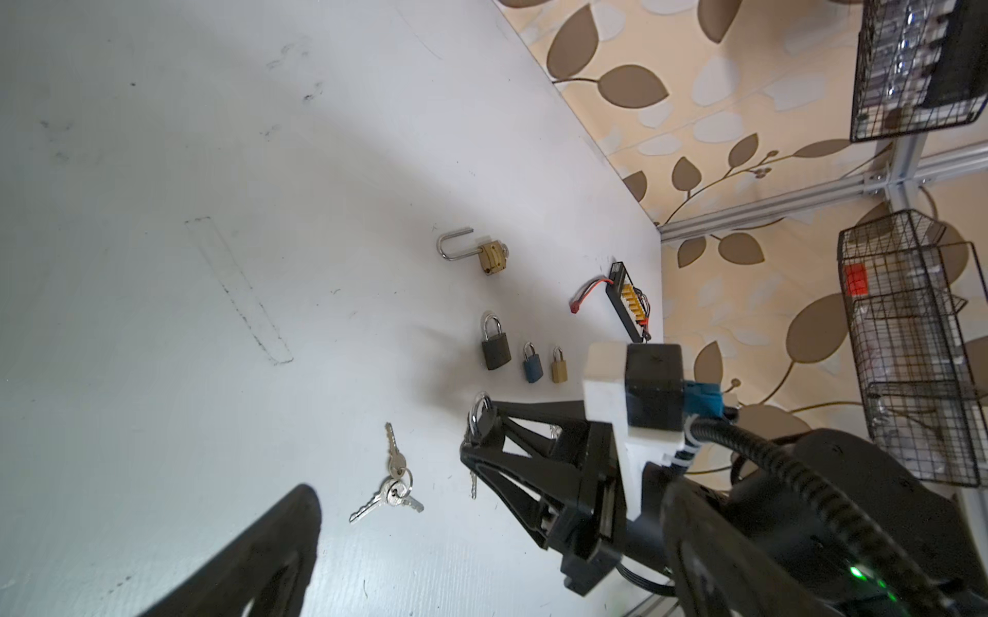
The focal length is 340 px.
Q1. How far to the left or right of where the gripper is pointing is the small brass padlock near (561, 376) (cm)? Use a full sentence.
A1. Relative to the jaws, the side-to-side position of the small brass padlock near (561, 376) is 9.1 cm right.

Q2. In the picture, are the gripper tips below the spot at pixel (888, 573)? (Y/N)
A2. N.

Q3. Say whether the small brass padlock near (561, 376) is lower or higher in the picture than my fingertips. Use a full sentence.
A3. The small brass padlock near (561, 376) is higher in the picture.

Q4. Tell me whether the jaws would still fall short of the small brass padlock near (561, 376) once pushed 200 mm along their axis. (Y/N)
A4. Y.

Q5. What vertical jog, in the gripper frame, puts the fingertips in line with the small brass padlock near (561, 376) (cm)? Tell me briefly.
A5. You'd move 18.2 cm down.

